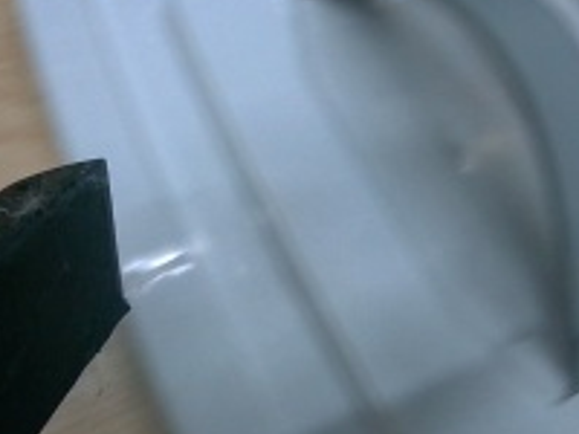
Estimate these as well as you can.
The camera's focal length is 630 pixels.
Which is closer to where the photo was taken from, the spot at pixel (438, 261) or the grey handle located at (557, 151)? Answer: Weighing the spot at pixel (438, 261) against the grey handle located at (557, 151) for camera distance, the nearer is the grey handle located at (557, 151).
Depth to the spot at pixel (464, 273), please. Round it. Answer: The scene depth at the spot at pixel (464, 273) is 15cm.
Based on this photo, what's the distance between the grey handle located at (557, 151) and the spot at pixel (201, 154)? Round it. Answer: The estimated distance from the spot at pixel (201, 154) to the grey handle located at (557, 151) is 9cm.
